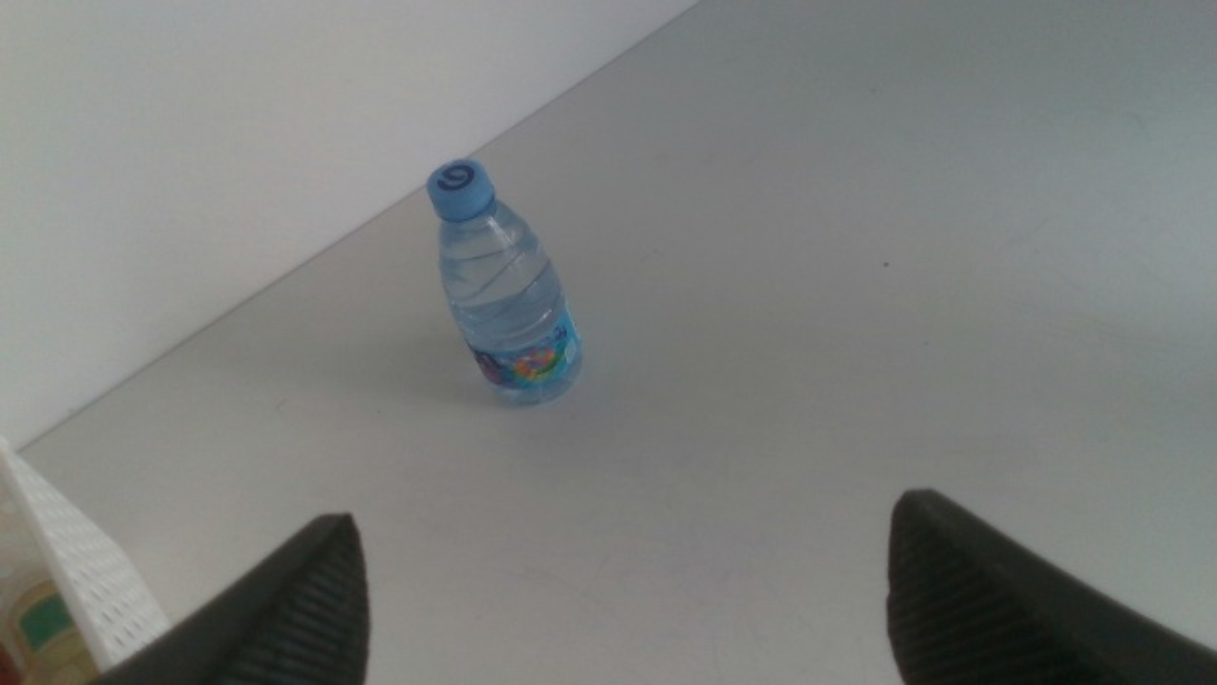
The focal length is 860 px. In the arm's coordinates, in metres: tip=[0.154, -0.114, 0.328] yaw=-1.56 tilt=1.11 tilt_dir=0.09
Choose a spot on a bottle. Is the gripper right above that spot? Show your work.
Bottle: at (506, 286)
Spot straight below the gripper: below the image
Gap right in the image ≈ -0.093 m
Gap up in the image ≈ 0.280 m
Image right, in the arm's axes = (cos(yaw), sin(yaw)) = (cos(-1.56), sin(-1.56)) = (0.011, -1.000)
Image up, in the arm's axes = (-sin(yaw), cos(yaw)) = (1.000, 0.011)
Move = gap right × image right + gap up × image up = -0.093 × (0.011, -1.000) + 0.280 × (1.000, 0.011) = (0.279, 0.096) m
Goal = tip + move = (0.154, -0.114) + (0.279, 0.096) = (0.433, -0.018) m
Length of the move = √(0.279² + 0.096²) = 0.295 m
Lined up (within 0.02 m)? 0.295 ≥ 0.02, so no
